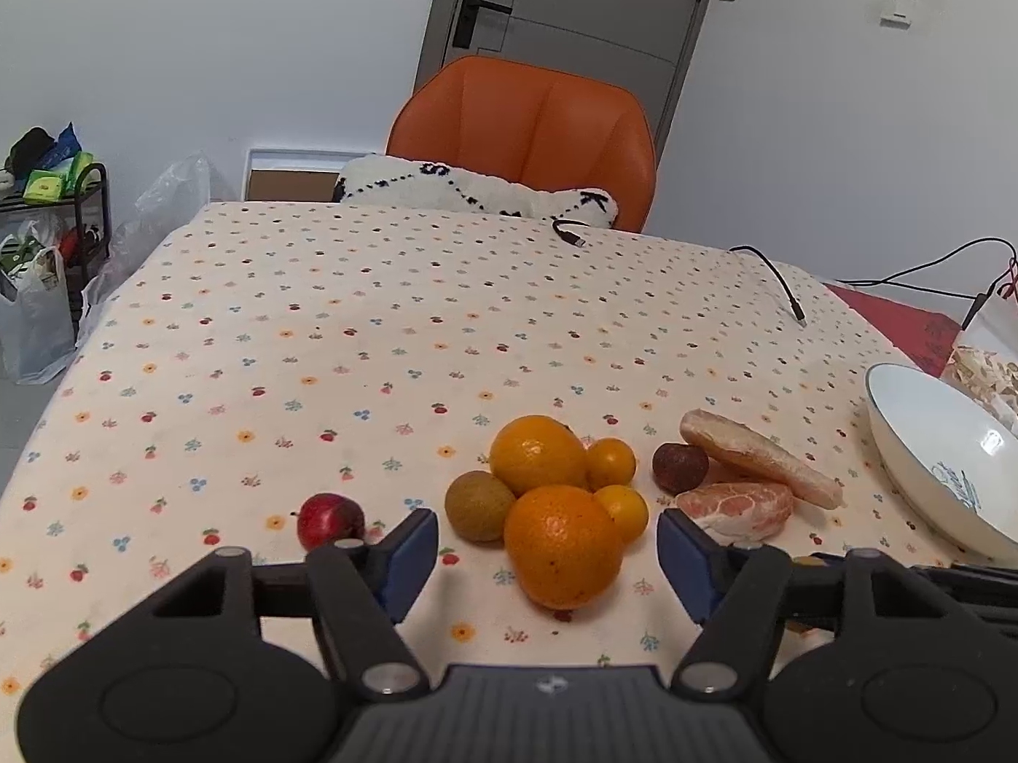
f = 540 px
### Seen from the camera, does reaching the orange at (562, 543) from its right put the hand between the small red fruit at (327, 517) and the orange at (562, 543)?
No

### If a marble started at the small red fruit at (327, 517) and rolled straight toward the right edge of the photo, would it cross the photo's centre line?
Yes

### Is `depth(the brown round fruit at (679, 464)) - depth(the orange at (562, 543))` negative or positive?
Positive

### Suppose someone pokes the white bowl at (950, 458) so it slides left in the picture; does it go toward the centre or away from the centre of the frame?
Toward the centre

